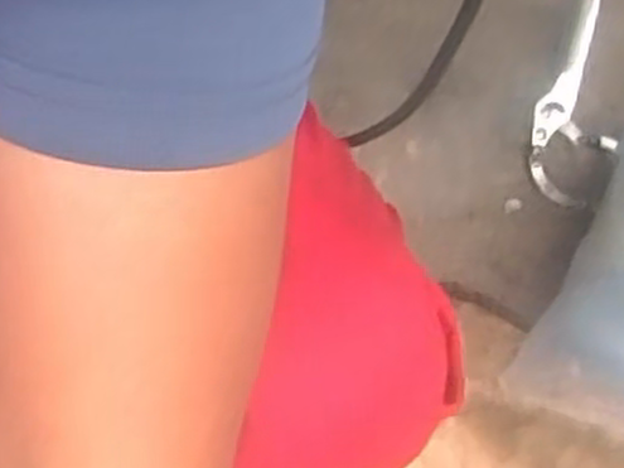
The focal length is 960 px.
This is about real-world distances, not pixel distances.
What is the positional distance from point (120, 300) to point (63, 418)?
0.034m

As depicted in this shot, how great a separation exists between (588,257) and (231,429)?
537mm

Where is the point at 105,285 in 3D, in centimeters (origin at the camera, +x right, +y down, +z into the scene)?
(-5.0, 1.2, 22.8)

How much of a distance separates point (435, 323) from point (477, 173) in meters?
0.522

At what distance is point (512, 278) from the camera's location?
795 millimetres

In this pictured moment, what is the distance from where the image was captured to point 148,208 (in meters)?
0.225

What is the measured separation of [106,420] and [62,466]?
16mm

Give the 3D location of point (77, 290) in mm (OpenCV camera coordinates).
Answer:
(-57, 14, 228)

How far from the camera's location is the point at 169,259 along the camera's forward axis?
0.233 metres

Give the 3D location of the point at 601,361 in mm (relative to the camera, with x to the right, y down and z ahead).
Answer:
(197, 88, 684)

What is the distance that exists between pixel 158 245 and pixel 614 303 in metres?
0.537

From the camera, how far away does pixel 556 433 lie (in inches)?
27.47

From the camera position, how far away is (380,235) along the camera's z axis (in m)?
0.352

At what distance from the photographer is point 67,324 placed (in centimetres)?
23.0

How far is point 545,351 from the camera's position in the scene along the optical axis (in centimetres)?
73.1

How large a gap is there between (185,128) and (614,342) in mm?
528

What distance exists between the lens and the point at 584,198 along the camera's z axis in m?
0.830

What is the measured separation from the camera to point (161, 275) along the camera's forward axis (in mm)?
234
